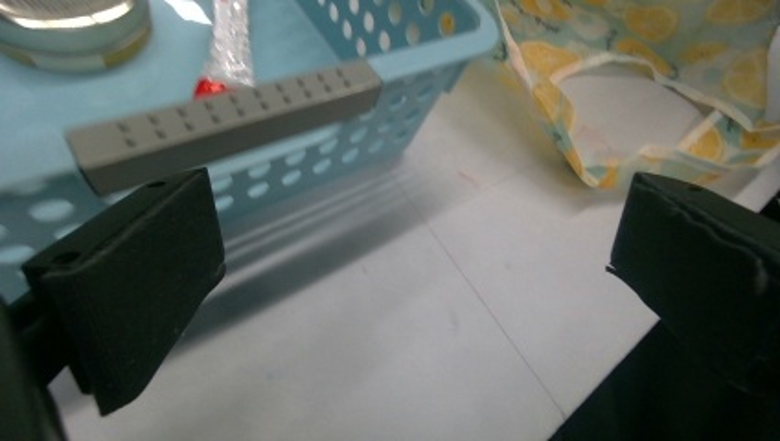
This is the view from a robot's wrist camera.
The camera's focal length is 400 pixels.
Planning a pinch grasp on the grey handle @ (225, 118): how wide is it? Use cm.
Roughly 1.6 centimeters
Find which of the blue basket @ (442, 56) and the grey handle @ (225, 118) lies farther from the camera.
The blue basket
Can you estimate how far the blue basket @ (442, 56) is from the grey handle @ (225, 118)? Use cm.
Roughly 7.7 centimeters
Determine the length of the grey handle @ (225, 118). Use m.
Roughly 0.080 meters
